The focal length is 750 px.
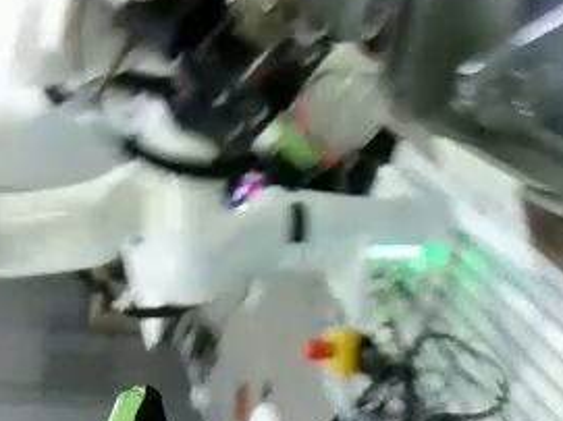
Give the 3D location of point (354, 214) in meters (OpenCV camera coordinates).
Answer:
(0.102, 0.006, 1.063)

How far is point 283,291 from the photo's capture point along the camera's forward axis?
3.331m

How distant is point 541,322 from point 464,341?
5.75 inches

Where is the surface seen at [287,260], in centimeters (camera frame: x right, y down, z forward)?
(0.8, 6.9, 105.0)

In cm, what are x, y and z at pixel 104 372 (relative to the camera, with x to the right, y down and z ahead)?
(-115.7, 104.6, 477.2)

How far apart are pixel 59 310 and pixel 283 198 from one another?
4514 millimetres

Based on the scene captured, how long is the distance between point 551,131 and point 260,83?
286mm

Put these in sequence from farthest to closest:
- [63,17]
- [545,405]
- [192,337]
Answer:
[192,337] → [545,405] → [63,17]

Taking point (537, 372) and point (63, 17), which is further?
point (537, 372)

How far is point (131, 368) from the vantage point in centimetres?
491.8

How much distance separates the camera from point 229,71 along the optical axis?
50.6cm

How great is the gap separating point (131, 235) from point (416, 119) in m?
0.424

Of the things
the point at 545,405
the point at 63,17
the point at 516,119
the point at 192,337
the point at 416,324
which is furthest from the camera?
the point at 192,337

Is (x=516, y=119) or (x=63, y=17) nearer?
(x=63, y=17)

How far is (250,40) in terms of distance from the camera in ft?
1.655

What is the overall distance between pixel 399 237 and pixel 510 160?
1.353 feet

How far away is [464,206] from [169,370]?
4.598 meters

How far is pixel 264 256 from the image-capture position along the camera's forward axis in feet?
3.387

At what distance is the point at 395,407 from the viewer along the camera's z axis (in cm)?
107.5

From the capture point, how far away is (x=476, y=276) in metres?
0.953

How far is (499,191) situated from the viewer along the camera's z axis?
600 millimetres

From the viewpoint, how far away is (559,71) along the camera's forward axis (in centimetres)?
63.8

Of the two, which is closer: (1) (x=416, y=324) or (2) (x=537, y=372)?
(2) (x=537, y=372)
